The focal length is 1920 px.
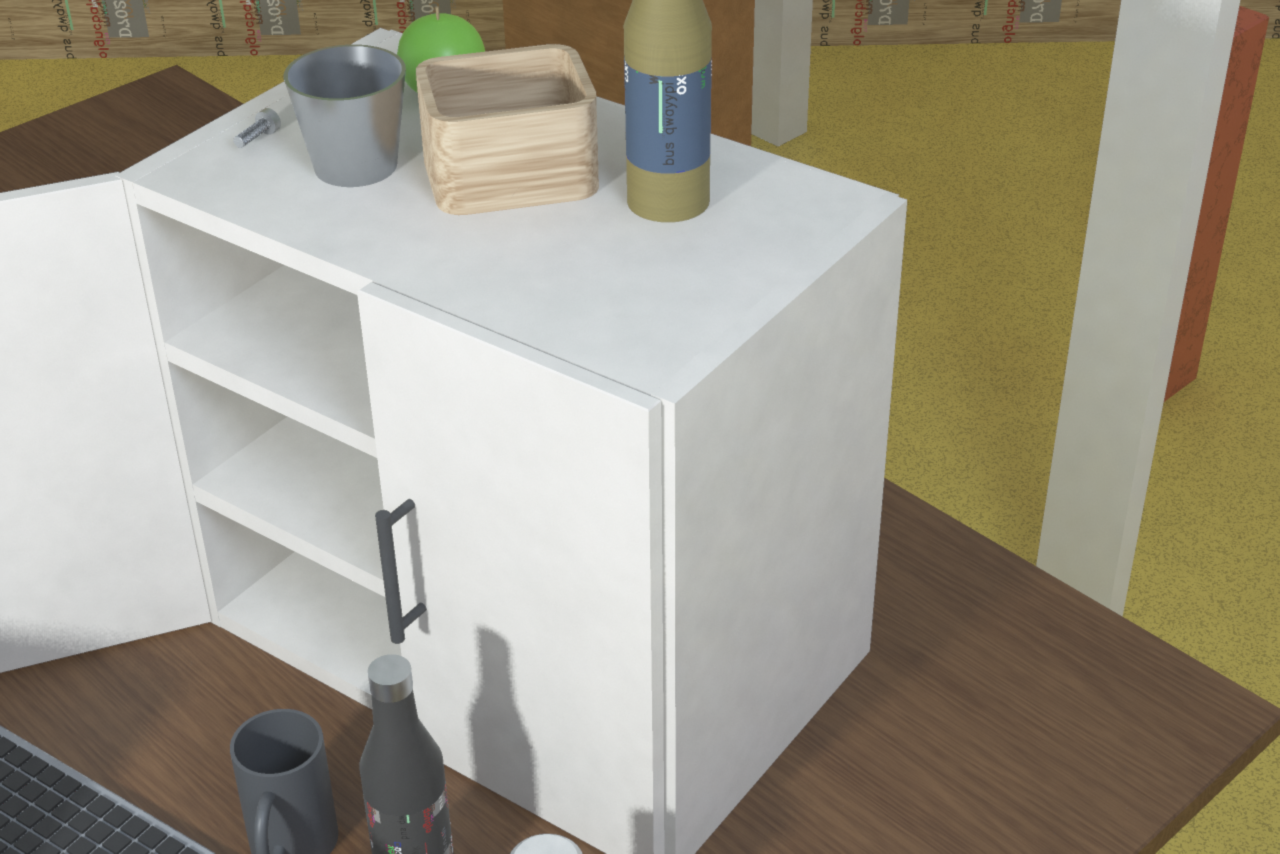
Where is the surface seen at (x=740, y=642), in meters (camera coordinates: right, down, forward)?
(0.074, 0.159, 1.416)

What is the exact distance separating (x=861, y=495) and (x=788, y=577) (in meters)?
0.11

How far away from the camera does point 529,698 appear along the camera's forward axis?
1436 mm

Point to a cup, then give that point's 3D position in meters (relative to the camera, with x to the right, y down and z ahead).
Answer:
(349, 125), at (-0.207, -0.215, 1.371)

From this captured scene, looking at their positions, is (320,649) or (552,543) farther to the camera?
(320,649)

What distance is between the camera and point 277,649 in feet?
5.43

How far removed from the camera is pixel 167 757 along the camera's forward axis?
1573 millimetres

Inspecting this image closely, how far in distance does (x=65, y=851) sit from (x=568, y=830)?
0.39 m

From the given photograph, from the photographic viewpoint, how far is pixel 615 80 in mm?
2882

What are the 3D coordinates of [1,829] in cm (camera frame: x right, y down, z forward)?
(-49.7, 31.4, 149.6)

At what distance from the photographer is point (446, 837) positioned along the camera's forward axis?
1.41 m

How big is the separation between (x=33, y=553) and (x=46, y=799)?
20.6 centimetres

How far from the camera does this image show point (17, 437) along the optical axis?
1521 millimetres

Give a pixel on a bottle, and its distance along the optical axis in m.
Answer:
[402,769], 1.351 m

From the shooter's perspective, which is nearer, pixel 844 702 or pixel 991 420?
pixel 844 702

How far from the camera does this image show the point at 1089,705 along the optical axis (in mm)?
1606

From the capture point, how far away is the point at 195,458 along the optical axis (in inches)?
62.54

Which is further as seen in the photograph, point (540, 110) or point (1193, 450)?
point (1193, 450)

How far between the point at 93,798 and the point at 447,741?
0.924ft
